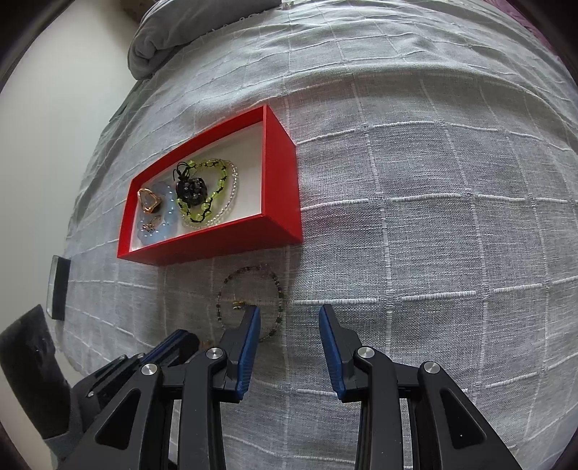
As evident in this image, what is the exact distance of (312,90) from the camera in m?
0.18

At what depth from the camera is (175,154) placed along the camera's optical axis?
0.17m

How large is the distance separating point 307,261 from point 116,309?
0.987 feet

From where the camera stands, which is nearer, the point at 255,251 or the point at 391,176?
the point at 391,176

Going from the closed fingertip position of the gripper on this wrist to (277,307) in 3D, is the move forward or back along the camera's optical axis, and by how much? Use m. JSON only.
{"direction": "forward", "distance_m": 0.032}

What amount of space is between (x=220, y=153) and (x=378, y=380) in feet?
0.60

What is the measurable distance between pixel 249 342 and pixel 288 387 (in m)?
0.09

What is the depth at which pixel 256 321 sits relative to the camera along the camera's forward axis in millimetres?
109

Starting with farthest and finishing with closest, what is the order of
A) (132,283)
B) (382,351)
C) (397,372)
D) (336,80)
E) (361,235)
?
(132,283) > (336,80) > (361,235) > (382,351) > (397,372)

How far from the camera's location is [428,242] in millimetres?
131

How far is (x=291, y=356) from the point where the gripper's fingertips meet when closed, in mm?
44

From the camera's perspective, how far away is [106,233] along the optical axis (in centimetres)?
31.3

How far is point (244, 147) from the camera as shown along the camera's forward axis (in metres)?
0.15

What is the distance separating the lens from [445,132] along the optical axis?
0.13 metres

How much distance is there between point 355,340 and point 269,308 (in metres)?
0.09

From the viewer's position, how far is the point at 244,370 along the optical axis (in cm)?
7.5

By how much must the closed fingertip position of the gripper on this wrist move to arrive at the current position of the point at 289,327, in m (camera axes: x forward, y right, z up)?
(0.027, -0.002, -0.016)

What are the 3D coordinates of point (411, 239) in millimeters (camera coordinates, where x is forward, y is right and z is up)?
(136, 82, 10)

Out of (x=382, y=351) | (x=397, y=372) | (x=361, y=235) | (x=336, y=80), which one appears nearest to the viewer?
(x=397, y=372)

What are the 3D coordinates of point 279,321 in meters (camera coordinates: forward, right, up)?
(0.159, -0.008, -0.049)

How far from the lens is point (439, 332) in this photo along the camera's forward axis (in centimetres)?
11.7

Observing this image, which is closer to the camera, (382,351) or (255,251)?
(382,351)

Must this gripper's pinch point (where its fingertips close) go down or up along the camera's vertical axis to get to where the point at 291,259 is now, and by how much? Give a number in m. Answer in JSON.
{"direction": "up", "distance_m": 0.033}

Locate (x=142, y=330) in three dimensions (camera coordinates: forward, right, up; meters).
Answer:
(0.221, -0.183, -0.095)

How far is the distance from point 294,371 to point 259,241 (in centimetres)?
9.9
